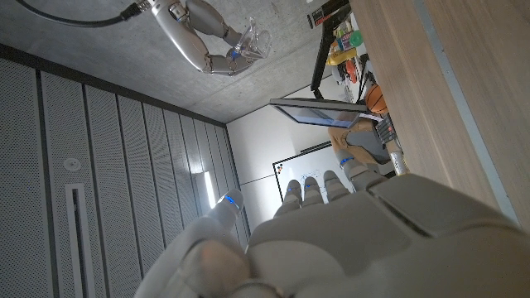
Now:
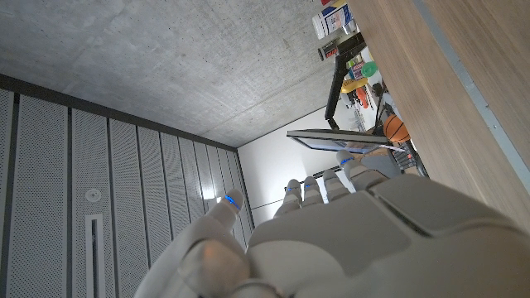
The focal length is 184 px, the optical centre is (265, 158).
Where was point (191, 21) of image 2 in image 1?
out of view
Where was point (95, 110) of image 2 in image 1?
[68, 74]
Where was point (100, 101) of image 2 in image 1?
[73, 65]
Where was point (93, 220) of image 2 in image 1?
[74, 189]
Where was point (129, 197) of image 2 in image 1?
[112, 168]
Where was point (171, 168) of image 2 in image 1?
[155, 141]
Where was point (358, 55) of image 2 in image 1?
[348, 23]
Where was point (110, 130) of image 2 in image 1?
[87, 97]
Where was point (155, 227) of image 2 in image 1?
[140, 198]
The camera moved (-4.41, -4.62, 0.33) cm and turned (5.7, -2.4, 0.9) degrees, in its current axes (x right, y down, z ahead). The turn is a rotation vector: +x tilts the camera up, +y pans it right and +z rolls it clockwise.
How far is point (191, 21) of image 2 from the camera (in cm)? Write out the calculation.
Same point in image 1: out of view, so can't triangulate
Depth ≈ 96.4 cm
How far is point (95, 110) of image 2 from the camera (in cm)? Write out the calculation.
Same point in image 1: (68, 74)
Lens distortion: small, but non-square pixels can throw off triangulation
Depth ≈ 128.1 cm
